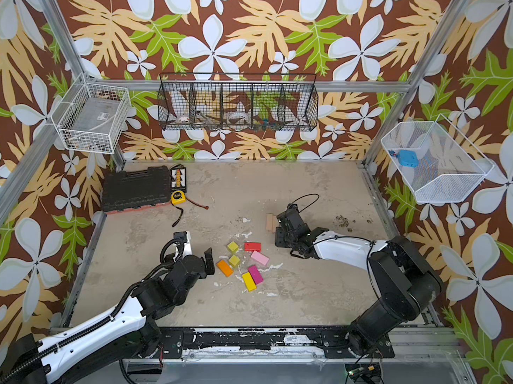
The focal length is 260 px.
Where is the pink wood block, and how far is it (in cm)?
(256, 255), 92.1 cm
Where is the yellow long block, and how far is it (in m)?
(249, 282), 0.867 m
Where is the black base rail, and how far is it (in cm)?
(295, 341), 76.7 cm
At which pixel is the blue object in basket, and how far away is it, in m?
(406, 157), 0.876 m
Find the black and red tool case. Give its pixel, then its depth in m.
(122, 190), 1.071 m
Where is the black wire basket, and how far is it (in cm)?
(203, 102), 100.0 cm
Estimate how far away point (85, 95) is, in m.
0.917
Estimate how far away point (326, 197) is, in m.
1.102
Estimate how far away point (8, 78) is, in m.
0.630
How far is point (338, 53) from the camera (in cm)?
87.1
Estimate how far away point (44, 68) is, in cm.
75.0
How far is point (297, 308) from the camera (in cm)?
82.5
